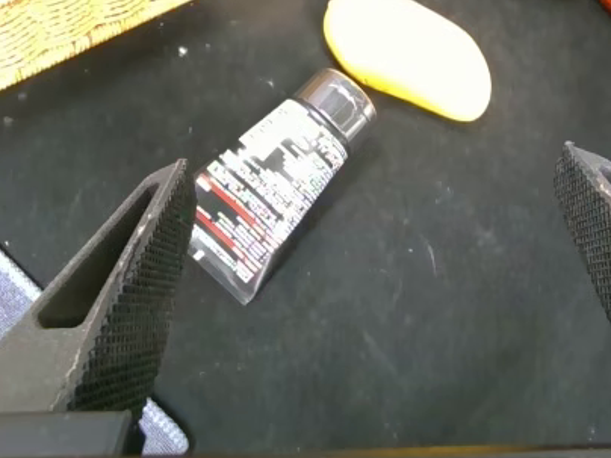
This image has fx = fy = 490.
Q: How wide does the black printed squeeze tube at pixel [262, 182] measure, in centimeters?
A: 5.3 cm wide.
Q: Tell me how long the black printed squeeze tube at pixel [262, 182] is, end to end. (Unit: centimeters)
A: Maybe 12.9 cm.
Q: Checking: how far is the black printed squeeze tube at pixel [262, 182] from my camera right now, in centimeters?
A: 26.3 cm, roughly.
